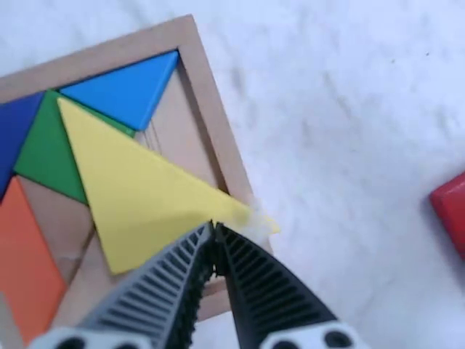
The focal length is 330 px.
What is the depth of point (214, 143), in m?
0.138
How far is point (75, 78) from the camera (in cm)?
12.9
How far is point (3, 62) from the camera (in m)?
0.135
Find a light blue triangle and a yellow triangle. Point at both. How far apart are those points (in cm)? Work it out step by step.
Light blue triangle: at (123, 86), depth ≈ 13.0 cm
Yellow triangle: at (139, 192), depth ≈ 13.6 cm
Gap in the image plane ≈ 4.2 cm
Depth gap = 13.6 − 13.0 = 0.6 cm
Total distance = √(gap in the image plane² + depth gap²) = √(4.2² + 0.6²) = 4.2 cm
